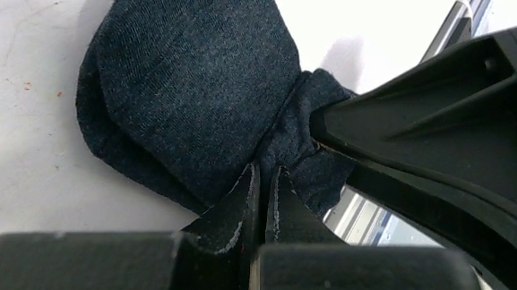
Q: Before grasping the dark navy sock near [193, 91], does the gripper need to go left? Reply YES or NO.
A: YES
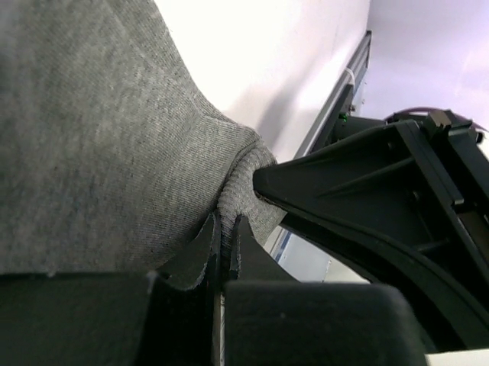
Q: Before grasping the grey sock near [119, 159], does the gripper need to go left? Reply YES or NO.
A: YES
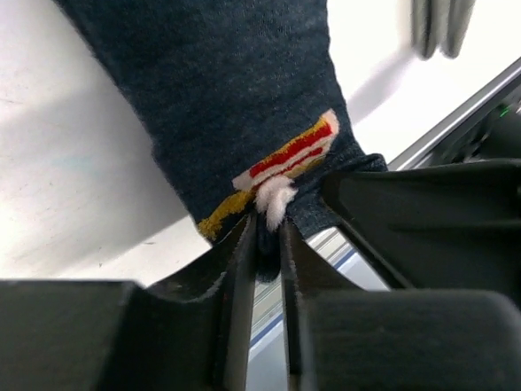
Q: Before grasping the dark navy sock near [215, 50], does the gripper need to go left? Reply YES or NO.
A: YES
